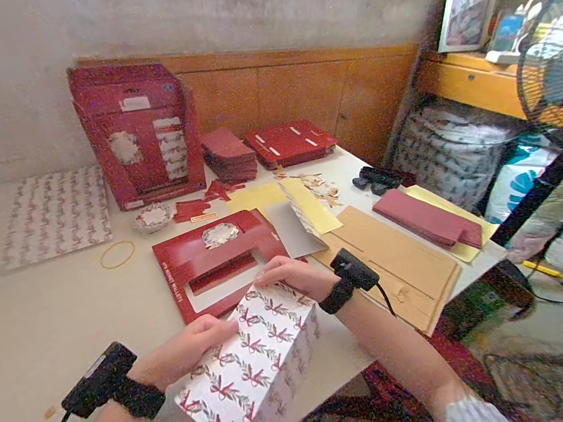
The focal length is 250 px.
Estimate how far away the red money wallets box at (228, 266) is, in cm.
47.9
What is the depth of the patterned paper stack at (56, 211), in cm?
56.5
